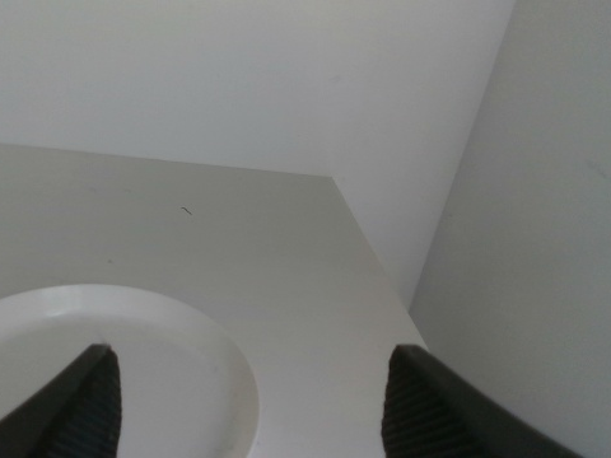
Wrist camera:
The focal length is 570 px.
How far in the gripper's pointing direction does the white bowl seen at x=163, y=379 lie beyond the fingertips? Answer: 0.189 m.
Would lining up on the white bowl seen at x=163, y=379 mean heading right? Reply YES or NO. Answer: NO.
